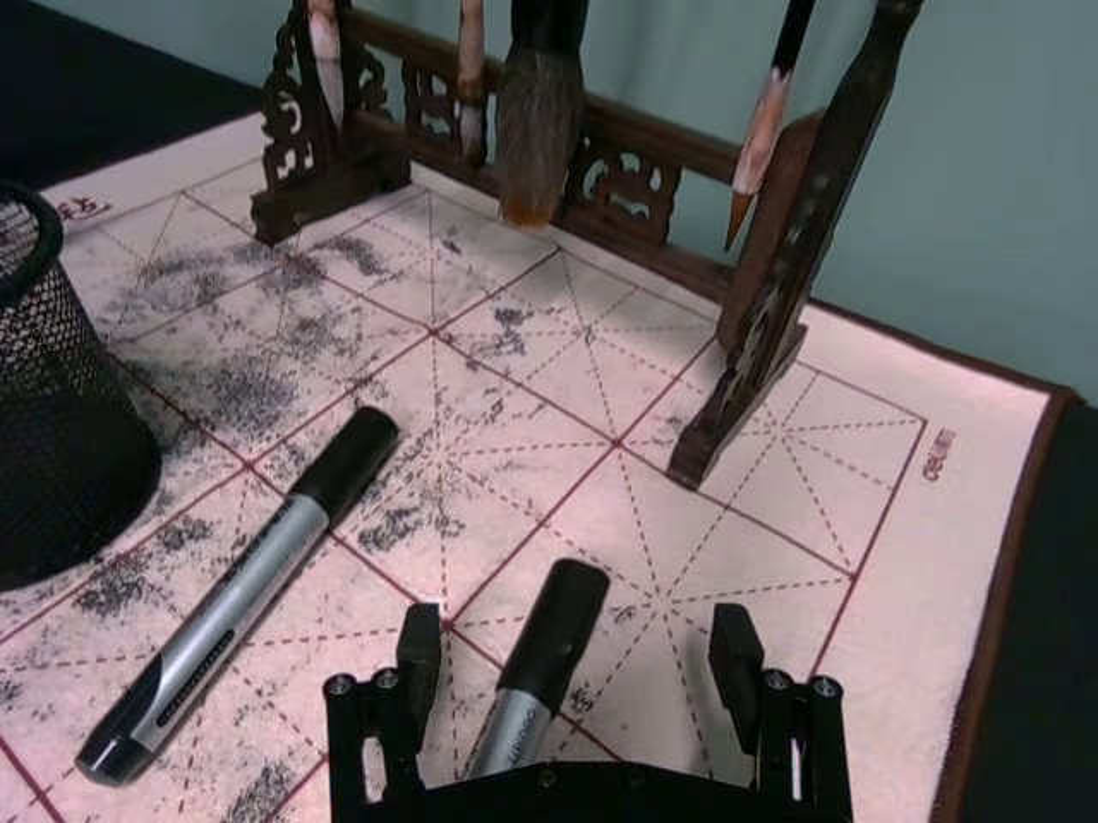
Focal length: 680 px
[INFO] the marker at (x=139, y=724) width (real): 1.6 cm
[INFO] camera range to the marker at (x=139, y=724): 17.4 cm
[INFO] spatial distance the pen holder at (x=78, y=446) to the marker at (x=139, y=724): 8.5 cm
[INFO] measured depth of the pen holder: 20.3 cm
